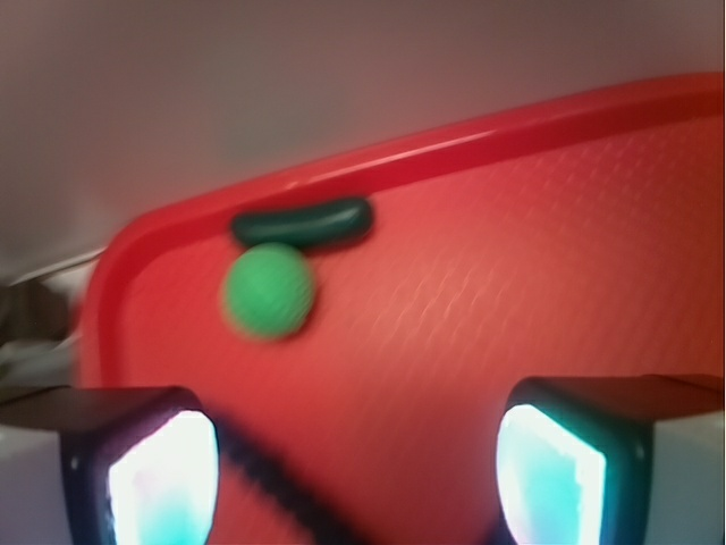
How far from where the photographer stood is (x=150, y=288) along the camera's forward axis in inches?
8.18

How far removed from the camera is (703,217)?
0.530ft

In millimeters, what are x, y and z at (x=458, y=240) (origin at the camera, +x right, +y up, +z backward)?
(55, 18, -182)

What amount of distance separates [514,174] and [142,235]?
0.652ft

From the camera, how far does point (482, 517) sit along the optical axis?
0.160 meters

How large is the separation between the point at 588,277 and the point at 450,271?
6.3 centimetres

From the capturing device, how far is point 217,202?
7.76 inches

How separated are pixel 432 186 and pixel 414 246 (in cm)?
3.2

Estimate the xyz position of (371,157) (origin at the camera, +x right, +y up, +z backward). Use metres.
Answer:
(0.013, 0.059, -0.184)

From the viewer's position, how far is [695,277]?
0.159 metres

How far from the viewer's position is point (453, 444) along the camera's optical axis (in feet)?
0.551

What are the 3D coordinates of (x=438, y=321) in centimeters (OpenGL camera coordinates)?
(4.4, -2.1, -17.8)

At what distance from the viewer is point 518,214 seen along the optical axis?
7.03 inches

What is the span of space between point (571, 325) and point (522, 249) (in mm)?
41

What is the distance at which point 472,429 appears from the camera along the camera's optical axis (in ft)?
0.550

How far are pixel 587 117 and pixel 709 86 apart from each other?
0.066 metres

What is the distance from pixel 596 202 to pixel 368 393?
0.142 meters

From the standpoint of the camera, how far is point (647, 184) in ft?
0.554
